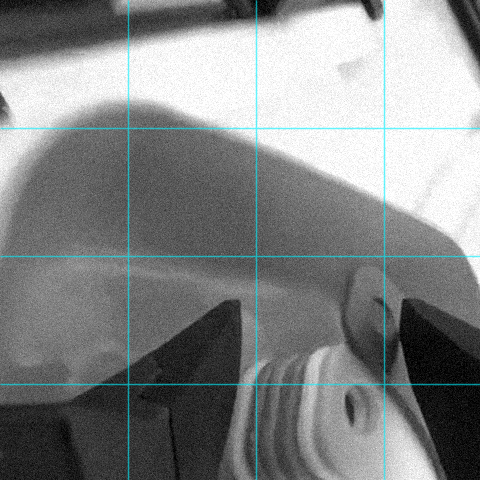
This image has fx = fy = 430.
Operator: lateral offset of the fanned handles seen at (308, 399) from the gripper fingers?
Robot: left: 3 mm
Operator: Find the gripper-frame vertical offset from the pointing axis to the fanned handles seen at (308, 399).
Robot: down: 14 mm
